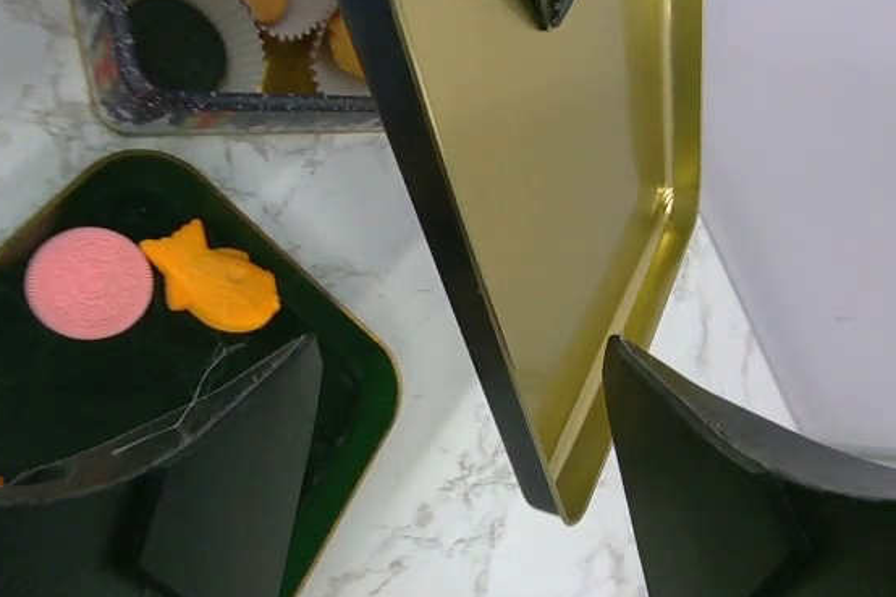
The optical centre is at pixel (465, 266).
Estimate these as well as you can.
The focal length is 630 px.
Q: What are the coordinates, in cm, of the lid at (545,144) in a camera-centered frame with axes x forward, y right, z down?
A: [18.8, 2.4, -3.6]
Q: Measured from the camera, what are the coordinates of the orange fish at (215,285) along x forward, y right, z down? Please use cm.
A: [27.4, -10.9, 0.8]
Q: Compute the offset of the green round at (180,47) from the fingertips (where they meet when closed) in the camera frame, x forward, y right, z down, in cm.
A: [12.8, -12.4, -11.7]
